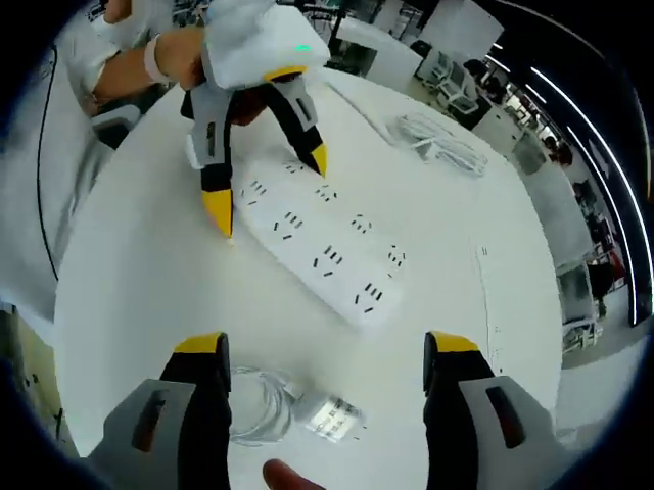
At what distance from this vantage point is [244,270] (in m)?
0.176

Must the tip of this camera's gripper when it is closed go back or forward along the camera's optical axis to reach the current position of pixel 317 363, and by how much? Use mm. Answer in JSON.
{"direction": "forward", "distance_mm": 33}

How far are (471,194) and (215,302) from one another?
44.6cm

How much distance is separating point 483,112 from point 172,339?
3.400 meters

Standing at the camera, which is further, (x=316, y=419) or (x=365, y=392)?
(x=365, y=392)

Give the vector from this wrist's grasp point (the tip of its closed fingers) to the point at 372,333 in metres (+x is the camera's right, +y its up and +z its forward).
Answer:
(0.031, -0.028, 0.057)

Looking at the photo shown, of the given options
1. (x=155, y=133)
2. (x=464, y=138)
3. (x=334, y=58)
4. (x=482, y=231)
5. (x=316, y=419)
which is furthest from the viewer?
(x=334, y=58)

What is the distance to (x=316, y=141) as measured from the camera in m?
0.203

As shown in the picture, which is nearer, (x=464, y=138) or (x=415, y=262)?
(x=415, y=262)

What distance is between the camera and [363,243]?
185 mm

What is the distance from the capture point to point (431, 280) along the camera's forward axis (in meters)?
0.230

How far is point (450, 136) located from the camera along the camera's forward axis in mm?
330

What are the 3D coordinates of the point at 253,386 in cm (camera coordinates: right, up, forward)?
(-5.8, -11.4, 13.7)

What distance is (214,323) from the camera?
15.0cm

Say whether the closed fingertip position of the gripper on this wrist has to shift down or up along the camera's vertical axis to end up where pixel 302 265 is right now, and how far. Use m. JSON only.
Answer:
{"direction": "up", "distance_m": 0.037}

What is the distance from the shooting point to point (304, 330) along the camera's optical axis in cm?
17.0

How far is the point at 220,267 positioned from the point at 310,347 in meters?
0.102

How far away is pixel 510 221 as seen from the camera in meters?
0.378

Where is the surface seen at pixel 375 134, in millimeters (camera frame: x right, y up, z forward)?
(82, 183, 323)

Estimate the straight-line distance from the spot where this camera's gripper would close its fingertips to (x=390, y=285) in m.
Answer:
0.066

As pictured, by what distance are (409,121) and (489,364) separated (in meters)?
0.431

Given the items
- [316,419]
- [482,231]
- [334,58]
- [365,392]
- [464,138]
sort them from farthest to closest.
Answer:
[334,58] → [464,138] → [482,231] → [365,392] → [316,419]

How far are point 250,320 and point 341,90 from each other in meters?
0.450

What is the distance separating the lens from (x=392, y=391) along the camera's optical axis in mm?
165

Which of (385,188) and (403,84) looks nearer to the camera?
(385,188)

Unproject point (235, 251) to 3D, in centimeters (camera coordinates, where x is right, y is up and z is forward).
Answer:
(-8.1, -0.7, 18.0)

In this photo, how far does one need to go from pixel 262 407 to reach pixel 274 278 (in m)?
0.114
